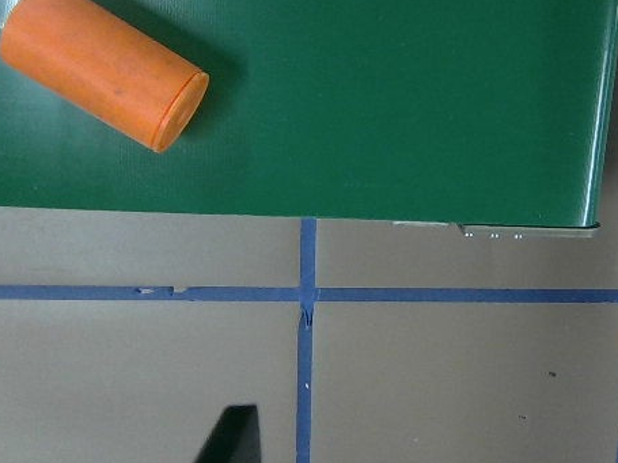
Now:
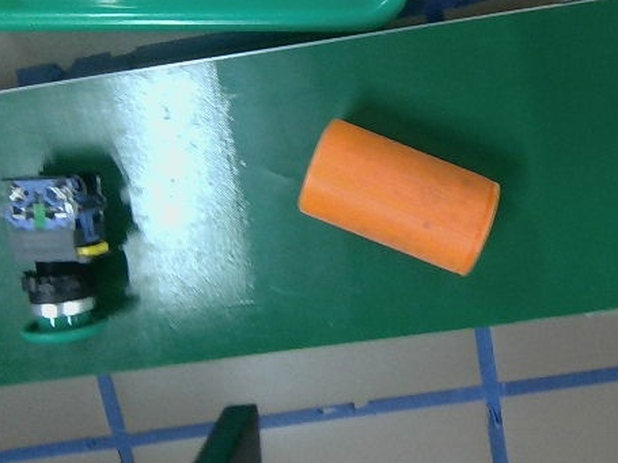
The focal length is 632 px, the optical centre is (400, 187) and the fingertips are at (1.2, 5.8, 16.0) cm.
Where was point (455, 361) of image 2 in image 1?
[277, 261]
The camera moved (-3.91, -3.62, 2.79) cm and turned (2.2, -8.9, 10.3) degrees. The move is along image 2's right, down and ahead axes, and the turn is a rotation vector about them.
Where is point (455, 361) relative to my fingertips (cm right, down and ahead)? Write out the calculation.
Same point in image 1: (277, 261)
Lens distortion: small
Without the rotation = (277, 261) rotated by (-2.2, 8.9, -10.3) degrees = (393, 296)
Disparity in y = 296 - 361 = -65 px
Pixels from centre = 296 - 187 = 109 px
Depth = (focal length * move down - pixels from centre * move ahead) / disparity = (632 * (-3.62) - 109 * 2.79) / (-65) = (-2287.84 - 304.11) / (-65) = -2591.95 / (-65) = 39.9 cm
Right of the camera = (x - centre x) * depth / focal length = (455 - 400) * 39.9 / 632 = 3.5 cm
Down from the camera = (y - centre y) * depth / focal length = (361 - 187) * 39.9 / 632 = 11.0 cm
Offset = (right, down, depth) - fingertips = (3.5, 11.0, 39.9) - (1.2, 5.8, 16.0) = (2.3, 5.2, 23.9) cm
Between the fingers? no
